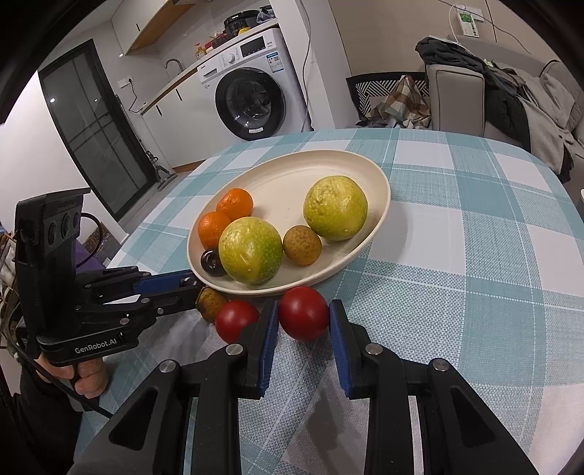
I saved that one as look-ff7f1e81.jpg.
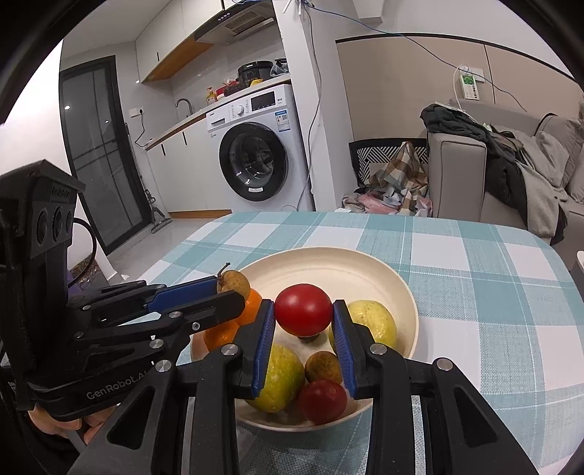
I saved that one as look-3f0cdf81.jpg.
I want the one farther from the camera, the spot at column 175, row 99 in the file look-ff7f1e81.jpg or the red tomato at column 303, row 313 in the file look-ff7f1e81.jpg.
I think the spot at column 175, row 99 in the file look-ff7f1e81.jpg.
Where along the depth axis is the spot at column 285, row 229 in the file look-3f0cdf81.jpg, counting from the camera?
41.4 cm from the camera.
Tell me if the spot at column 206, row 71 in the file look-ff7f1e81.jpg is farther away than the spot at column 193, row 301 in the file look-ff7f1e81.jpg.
Yes
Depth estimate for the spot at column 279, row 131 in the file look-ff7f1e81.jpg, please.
About 125.5 cm.
